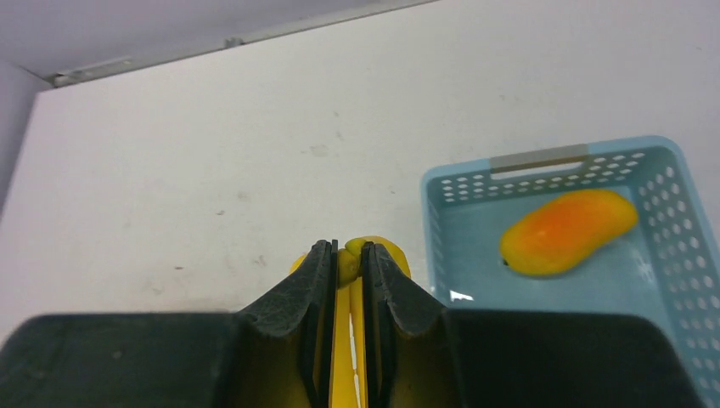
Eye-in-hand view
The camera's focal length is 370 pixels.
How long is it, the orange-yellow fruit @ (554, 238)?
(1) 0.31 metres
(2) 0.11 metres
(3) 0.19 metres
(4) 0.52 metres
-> 2
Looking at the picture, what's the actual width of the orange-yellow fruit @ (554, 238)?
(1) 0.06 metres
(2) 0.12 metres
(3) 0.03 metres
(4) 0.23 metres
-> 1
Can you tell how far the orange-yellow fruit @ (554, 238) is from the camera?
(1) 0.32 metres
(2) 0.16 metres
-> 1
